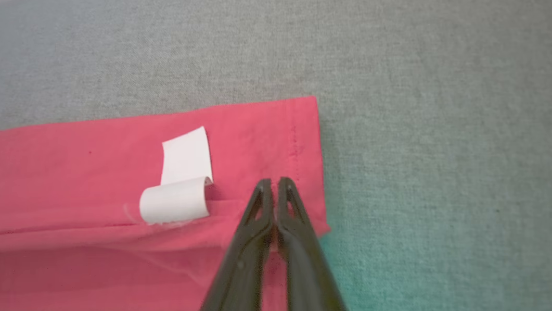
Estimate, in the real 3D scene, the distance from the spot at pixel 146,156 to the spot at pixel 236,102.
6.3 cm
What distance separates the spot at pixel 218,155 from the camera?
14.1 cm
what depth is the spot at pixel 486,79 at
14.4 cm
